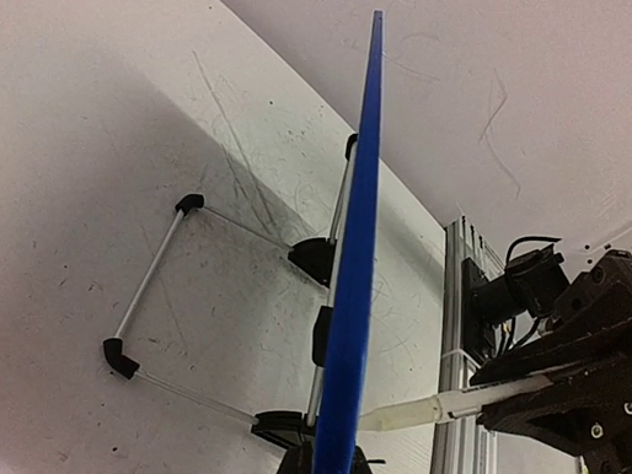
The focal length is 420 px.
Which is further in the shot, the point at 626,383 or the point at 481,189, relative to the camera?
the point at 481,189

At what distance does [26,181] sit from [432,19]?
0.547m

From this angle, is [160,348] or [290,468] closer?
[290,468]

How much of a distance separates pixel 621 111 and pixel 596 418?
60.0cm

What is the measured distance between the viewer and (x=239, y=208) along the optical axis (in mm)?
358

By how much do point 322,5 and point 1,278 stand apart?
556 millimetres

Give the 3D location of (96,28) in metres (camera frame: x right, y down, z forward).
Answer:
(-0.219, -0.208, 0.343)

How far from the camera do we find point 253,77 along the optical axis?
500mm

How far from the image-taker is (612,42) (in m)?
0.471

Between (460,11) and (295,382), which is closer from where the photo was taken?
(295,382)

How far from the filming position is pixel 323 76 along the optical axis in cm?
61.5

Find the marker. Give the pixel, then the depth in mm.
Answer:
(435, 411), 120 mm

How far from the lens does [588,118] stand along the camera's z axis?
1.789ft

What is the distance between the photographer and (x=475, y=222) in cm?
69.4

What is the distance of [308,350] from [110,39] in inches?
13.67

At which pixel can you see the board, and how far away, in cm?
[357,243], 7.5 cm

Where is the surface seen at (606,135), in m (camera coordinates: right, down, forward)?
(0.466, -0.167, 0.549)

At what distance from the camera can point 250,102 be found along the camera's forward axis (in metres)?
0.462

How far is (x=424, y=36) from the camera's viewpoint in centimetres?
55.2
